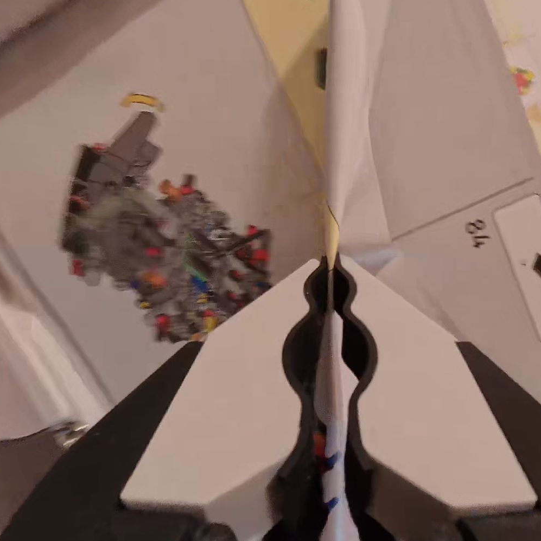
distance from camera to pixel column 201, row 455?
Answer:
0.071 m.
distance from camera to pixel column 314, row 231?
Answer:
0.158 m.
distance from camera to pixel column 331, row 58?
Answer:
0.135 m.
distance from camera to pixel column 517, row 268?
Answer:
0.147 m.
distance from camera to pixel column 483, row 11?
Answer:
0.140 m.
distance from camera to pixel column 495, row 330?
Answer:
0.151 m.
